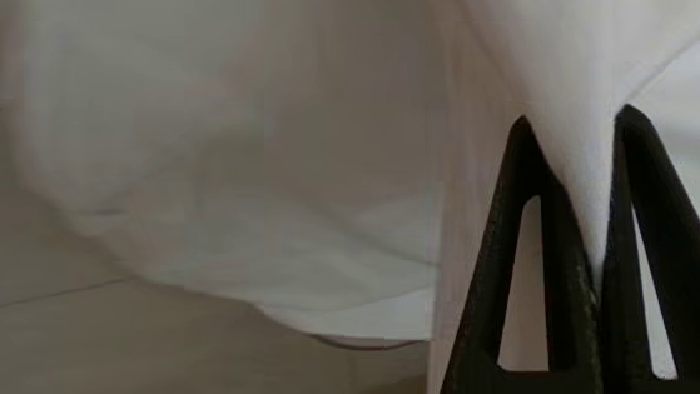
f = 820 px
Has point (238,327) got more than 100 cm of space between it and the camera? no
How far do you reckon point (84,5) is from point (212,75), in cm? Straight line: 5.4 cm.
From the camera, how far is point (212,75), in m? The depth is 0.333 m.
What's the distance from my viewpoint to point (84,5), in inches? 13.1 in or so.
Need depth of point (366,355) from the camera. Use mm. Around 840 mm.
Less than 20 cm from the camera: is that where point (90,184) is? no
